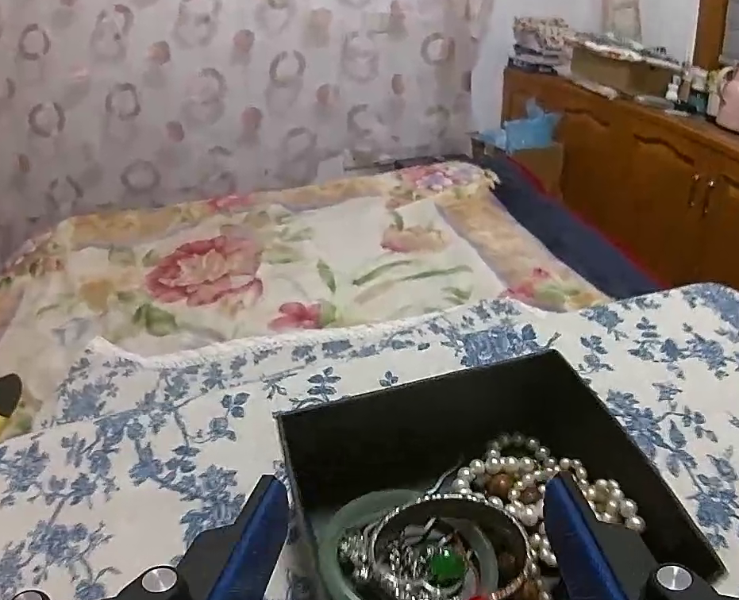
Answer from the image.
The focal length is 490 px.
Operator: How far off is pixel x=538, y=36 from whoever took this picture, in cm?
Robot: 182.8 cm
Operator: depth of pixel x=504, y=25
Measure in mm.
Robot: 1909 mm
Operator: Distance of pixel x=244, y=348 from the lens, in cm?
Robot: 72.3 cm
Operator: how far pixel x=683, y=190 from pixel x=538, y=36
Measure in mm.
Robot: 1028 mm
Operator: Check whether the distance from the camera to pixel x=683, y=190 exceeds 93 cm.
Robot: Yes
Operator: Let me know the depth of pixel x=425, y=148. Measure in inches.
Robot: 82.0 in
